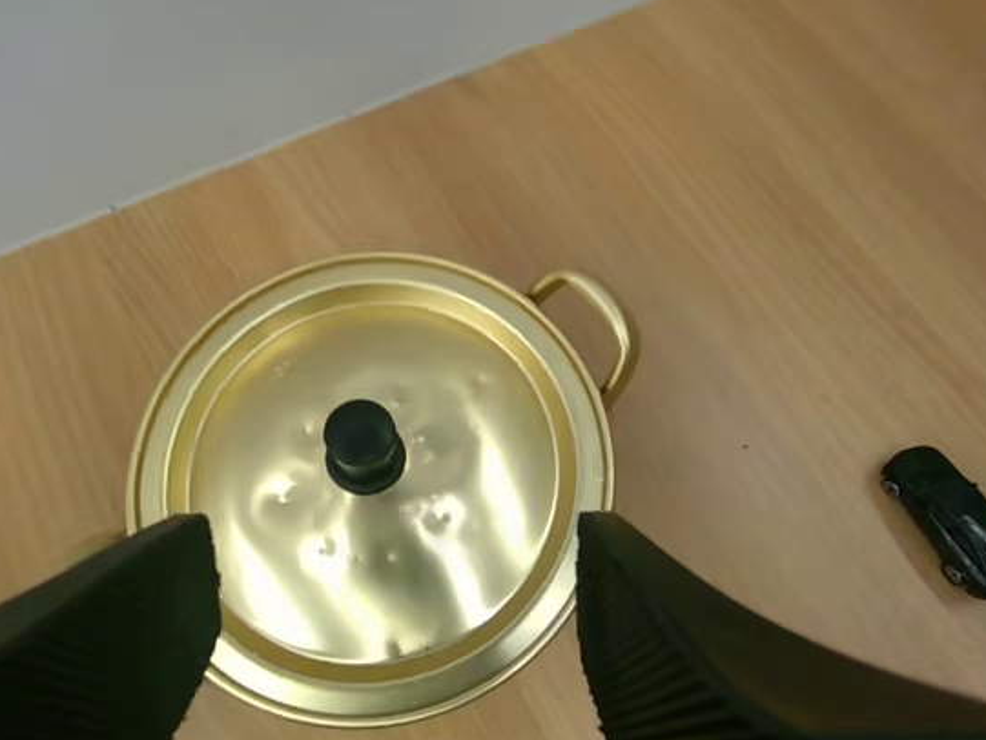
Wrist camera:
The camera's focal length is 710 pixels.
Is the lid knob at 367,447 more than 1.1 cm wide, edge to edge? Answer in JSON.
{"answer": true}
